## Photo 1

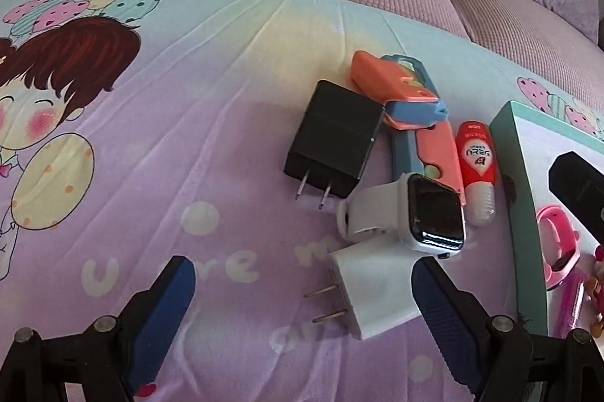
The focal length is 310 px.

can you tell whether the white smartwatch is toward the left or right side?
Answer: right
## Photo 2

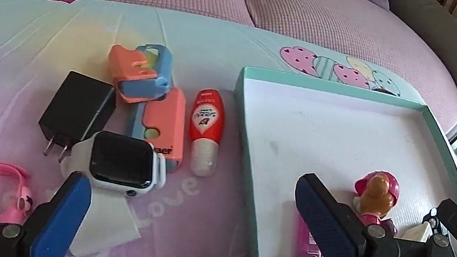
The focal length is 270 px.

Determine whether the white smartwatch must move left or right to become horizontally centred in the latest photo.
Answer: right
